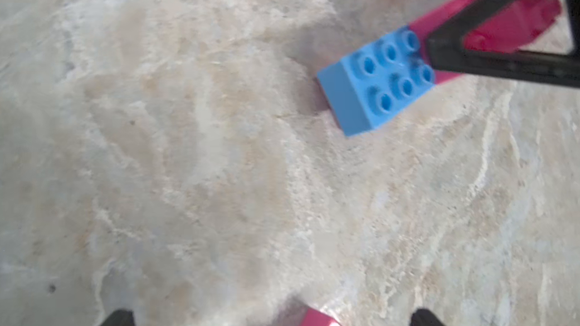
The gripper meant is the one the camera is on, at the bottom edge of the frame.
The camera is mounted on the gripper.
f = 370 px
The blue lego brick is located 10.7 cm from the end effector's fingertips.
